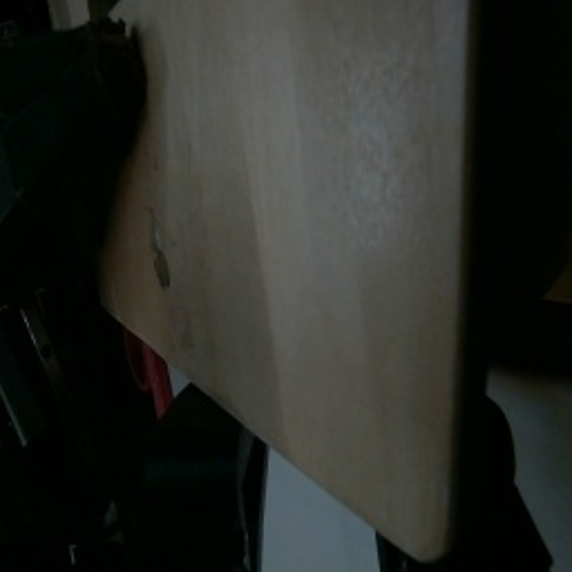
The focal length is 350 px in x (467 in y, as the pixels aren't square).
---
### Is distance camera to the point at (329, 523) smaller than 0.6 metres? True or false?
true

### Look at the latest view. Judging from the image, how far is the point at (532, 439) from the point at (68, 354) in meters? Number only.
0.672

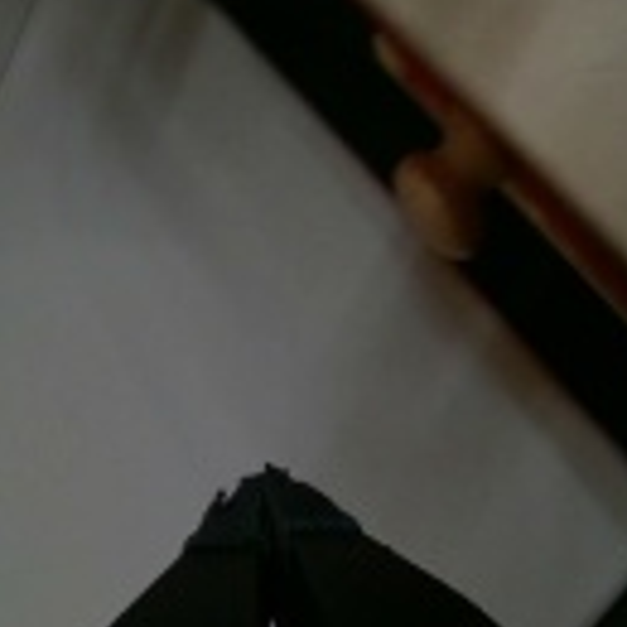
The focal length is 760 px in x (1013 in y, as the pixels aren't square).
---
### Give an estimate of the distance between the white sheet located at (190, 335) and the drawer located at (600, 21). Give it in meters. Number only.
0.206

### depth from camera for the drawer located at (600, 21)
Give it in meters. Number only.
0.131

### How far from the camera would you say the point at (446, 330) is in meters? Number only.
0.254

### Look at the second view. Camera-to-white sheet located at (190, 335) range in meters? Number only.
0.308

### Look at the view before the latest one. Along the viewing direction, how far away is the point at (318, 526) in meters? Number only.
0.271

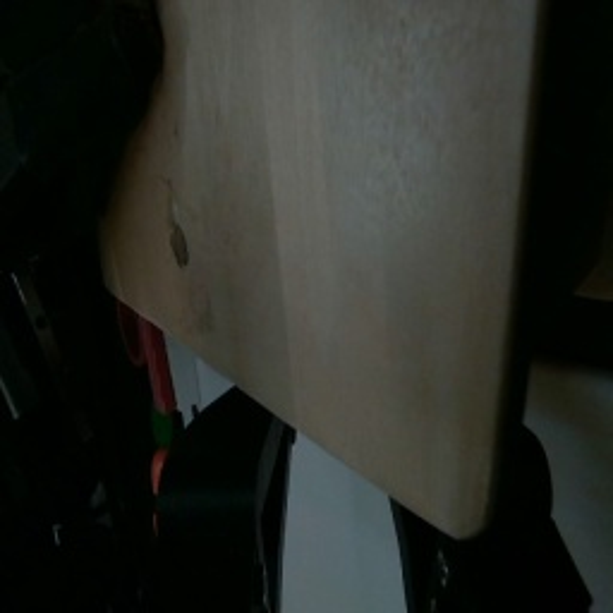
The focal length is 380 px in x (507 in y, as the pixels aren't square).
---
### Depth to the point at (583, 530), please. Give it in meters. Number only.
0.148

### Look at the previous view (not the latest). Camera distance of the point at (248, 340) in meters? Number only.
0.293

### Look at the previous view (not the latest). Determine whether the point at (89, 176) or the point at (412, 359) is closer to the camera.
point at (412, 359)

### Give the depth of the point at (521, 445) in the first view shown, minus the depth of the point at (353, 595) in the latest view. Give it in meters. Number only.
-0.122

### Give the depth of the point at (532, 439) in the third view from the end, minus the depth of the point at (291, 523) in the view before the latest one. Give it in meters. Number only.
0.029

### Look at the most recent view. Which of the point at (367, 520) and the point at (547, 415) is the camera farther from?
point at (367, 520)

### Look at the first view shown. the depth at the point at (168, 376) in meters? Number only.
0.380

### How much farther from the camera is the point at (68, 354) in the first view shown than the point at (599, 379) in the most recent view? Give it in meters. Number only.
0.474

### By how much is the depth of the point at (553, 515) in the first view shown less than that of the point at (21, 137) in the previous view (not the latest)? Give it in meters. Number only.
0.245

